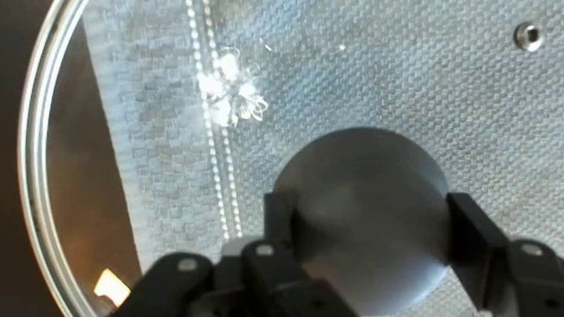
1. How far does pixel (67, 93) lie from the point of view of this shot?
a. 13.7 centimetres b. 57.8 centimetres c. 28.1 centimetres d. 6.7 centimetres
c
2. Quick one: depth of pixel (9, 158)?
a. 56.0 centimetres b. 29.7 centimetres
b
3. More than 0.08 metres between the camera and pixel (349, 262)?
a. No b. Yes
b
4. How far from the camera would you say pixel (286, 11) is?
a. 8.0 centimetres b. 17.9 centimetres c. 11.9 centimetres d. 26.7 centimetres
d
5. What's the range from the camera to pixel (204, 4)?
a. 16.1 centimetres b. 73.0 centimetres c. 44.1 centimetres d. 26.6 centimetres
d
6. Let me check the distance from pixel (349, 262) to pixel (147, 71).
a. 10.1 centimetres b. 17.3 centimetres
b
